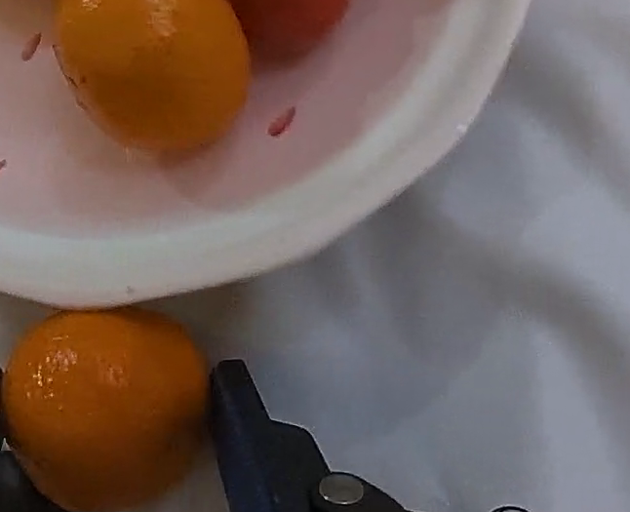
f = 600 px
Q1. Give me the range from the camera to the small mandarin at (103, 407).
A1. 9.7 cm

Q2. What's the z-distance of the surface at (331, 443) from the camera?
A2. 12.1 cm

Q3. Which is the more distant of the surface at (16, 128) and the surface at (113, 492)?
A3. The surface at (16, 128)

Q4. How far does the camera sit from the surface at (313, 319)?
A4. 12.4 cm

